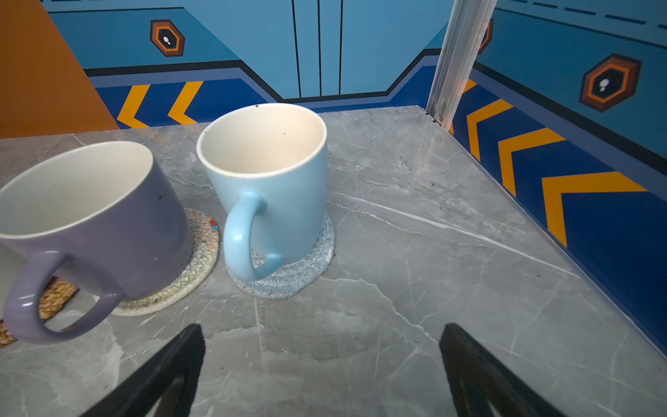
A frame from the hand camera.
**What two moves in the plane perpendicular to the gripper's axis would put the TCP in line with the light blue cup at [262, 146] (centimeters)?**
4.9 cm left, 3.9 cm up.

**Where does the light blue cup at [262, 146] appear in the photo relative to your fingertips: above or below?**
Above.

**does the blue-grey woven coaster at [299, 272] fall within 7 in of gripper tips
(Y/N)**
Y

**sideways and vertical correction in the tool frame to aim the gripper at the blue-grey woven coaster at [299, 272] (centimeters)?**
2.0 cm left, 5.4 cm down.

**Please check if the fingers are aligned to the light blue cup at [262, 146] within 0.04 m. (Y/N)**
N

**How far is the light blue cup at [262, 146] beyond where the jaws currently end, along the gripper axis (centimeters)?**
Approx. 13.0 cm.

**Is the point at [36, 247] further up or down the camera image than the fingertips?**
Up.

